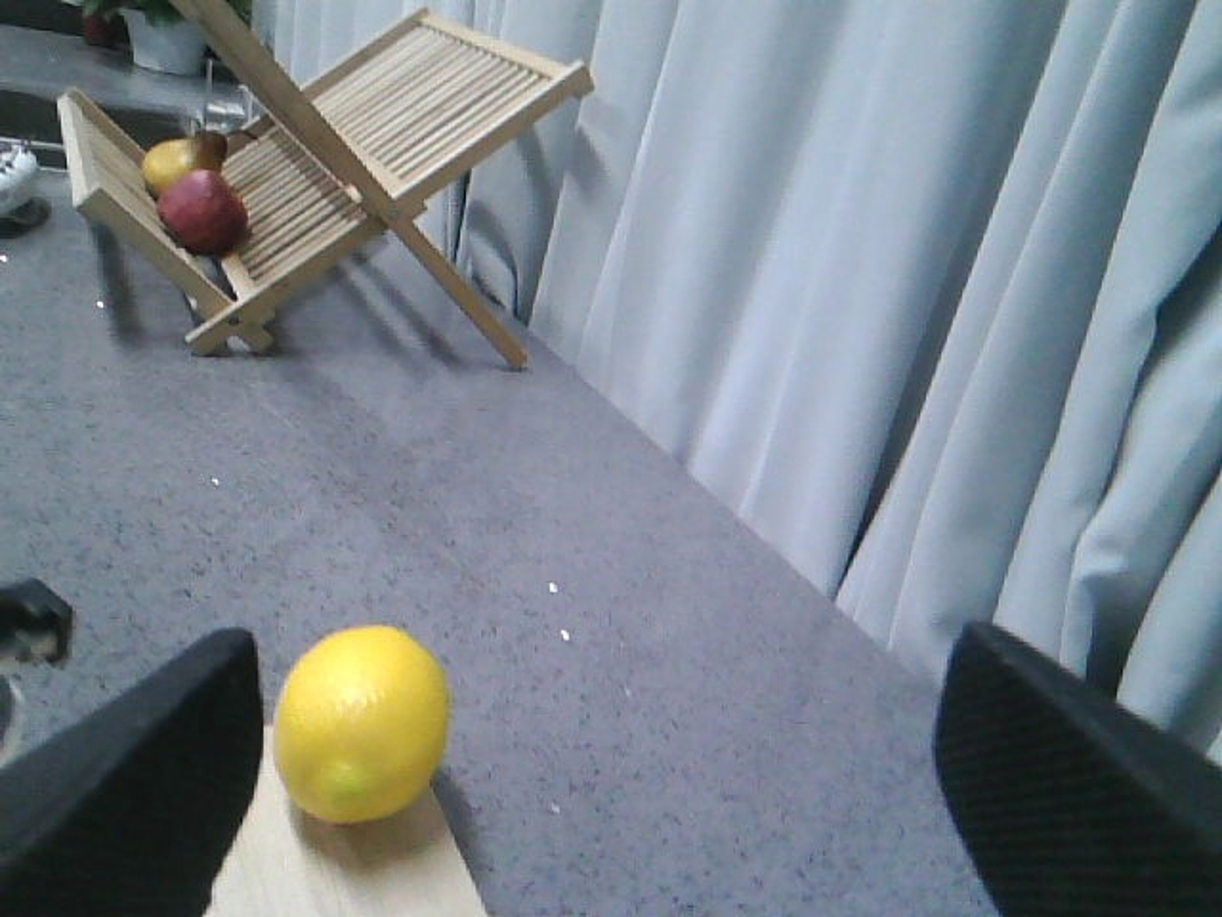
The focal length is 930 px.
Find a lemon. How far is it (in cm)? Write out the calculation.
Position in the image: (363, 707)
Edge pixels: (360, 627), (360, 820)
Size in pixels = 820 − 627 = 193 px
Real size ≈ 6.9 cm
Distance = focal length × real size / size in pixels = 930 × 6.9 / 193 = 33.2 cm
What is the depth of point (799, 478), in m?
0.658
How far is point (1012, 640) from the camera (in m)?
0.110
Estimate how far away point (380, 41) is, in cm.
107.5
